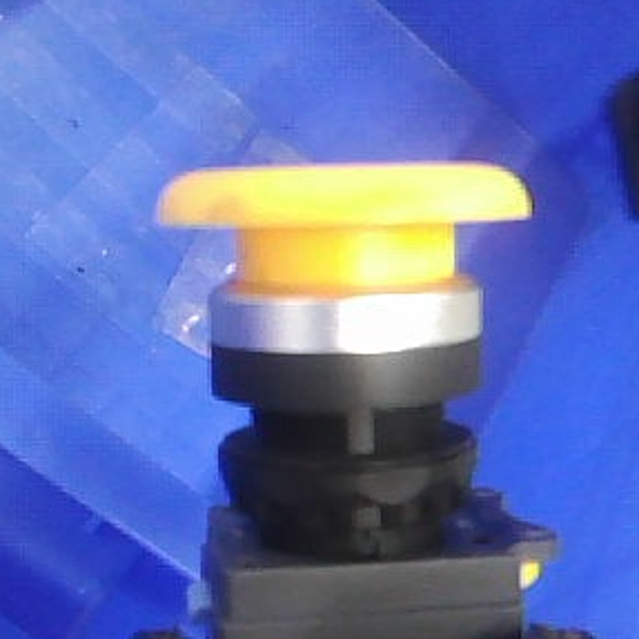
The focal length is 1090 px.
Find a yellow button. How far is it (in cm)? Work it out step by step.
Position in the image: (355, 228)
Edge pixels: (342, 166), (346, 293)
Size in the image = √((346 − 342)² + (293 − 166)²) = 127 px
True size ≈ 1.2 cm
Distance from the camera = focal length × true size / size in the image = 1090 × 1.2 / 127 = 10.3 cm
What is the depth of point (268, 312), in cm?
10.7
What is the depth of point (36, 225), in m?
0.402
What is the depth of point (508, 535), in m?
0.117
